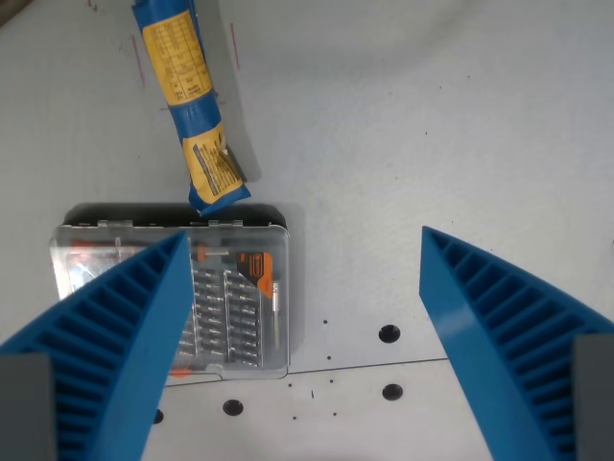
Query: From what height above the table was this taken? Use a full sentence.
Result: The camera is 40.6cm above the table.
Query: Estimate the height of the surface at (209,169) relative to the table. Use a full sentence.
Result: Measured up from the table, the surface at (209,169) is at 3.2cm.
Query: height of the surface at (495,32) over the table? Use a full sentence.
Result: The surface at (495,32) is 0.0cm above the table.
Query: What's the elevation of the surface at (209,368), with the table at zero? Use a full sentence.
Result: The surface at (209,368) is 2.1cm above the table.
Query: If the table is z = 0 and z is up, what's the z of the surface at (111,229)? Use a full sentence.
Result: Measured up from the table, the surface at (111,229) is at 1.7cm.
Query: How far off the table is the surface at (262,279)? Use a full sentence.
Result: Relative to the table, the height of the surface at (262,279) is 2.5cm.
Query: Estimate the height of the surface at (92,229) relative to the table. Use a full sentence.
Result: Relative to the table, the height of the surface at (92,229) is 1.6cm.
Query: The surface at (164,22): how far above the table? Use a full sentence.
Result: The surface at (164,22) is 3.6cm above the table.
